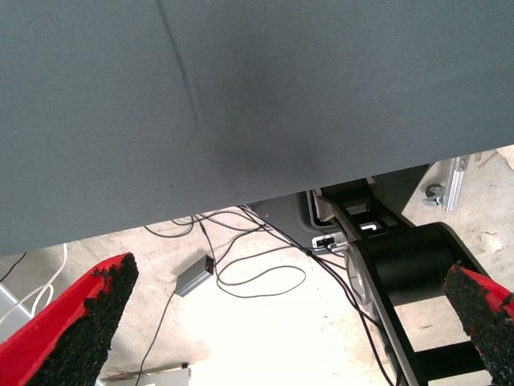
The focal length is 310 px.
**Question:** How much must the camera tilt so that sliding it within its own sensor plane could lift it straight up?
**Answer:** 57 degrees

